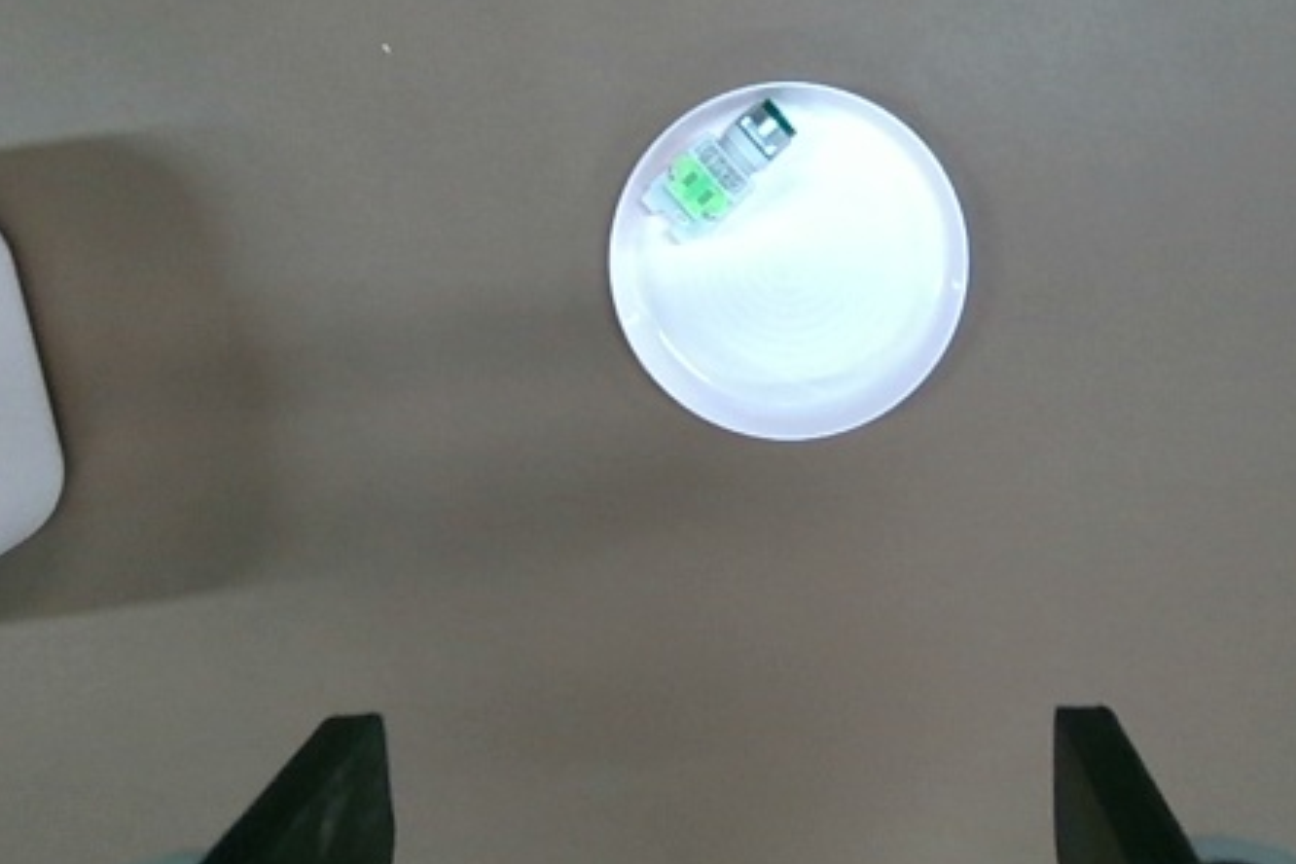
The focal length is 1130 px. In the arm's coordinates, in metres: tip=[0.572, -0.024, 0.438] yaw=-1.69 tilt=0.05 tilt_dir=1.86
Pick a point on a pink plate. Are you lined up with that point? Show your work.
Pink plate: at (824, 334)
Where the gripper would land: (807, 319)
Error right in the image ≈ 0.009 m
Error up in the image ≈ -0.008 m
Image right, in the arm's axes = (cos(yaw), sin(yaw)) = (cos(-1.69), sin(-1.69)) = (-0.119, -0.993)
Image up, in the arm's axes = (-sin(yaw), cos(yaw)) = (0.993, -0.119)
Move = error right * image right + error up * image up = 0.009 * (-0.119, -0.993) + (-0.008) * (0.993, -0.119) = (-0.009, -0.008) m
Target = tip + move = (0.572, -0.024) + (-0.009, -0.008) = (0.563, -0.032) m
Distance to move = sqrt((-0.009)^2 + (-0.008)^2) = 0.012 m
Lined up (within 0.02 m)? 0.012 < 0.02, so yes
